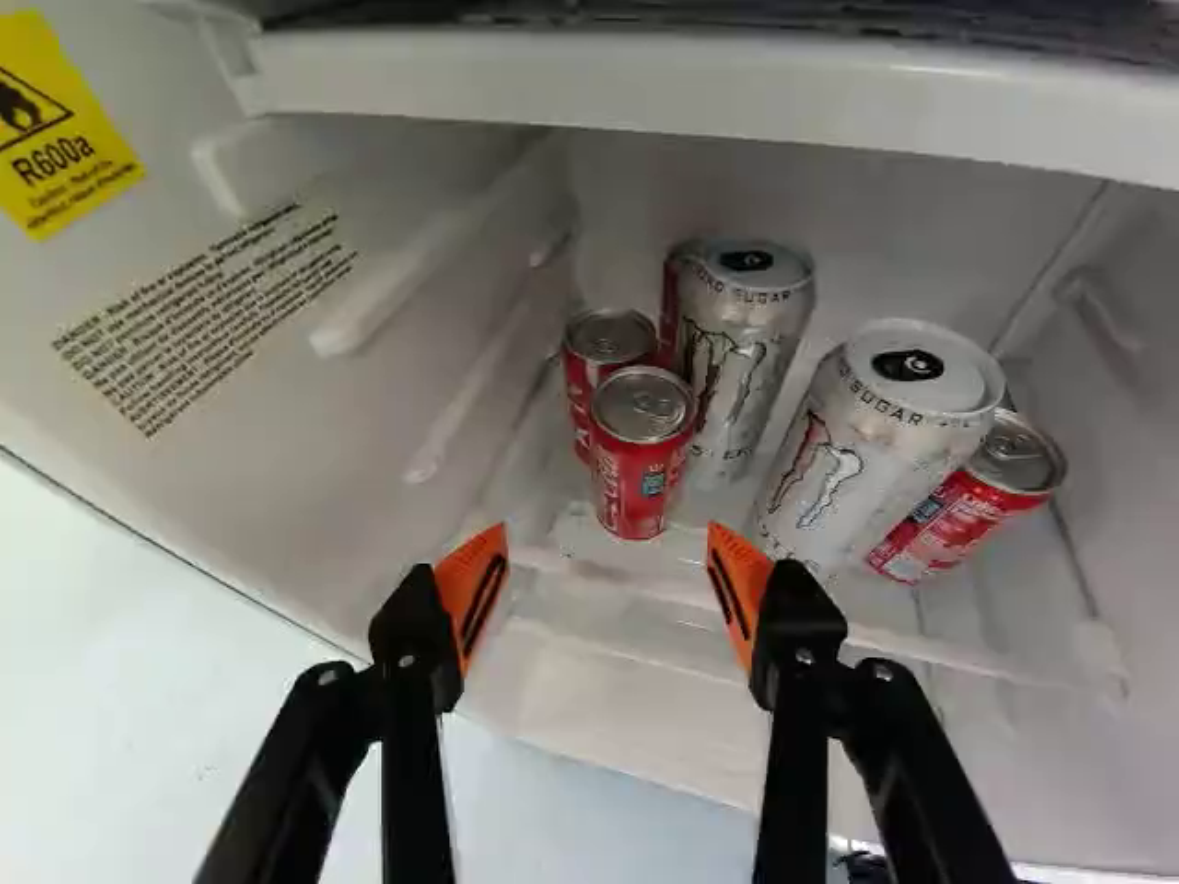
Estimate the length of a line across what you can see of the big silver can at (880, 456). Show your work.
Real size ≈ 6.2 cm
Opposite edges: (811, 387), (921, 497)
Size in pixels = sqrt((921 - 811)^2 + (497 - 387)^2) = 156 px
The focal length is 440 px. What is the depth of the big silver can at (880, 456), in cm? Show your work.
Distance from the camera = focal length * real size / size in pixels = 440 * 6.2 / 156 = 17.5 cm
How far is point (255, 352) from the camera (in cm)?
13.9
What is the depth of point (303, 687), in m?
0.110
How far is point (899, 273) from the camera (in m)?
0.359
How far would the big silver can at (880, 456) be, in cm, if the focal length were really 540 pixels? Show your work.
Distance from the camera = focal length * real size / size in pixels = 540 * 6.2 / 156 = 21.5 cm
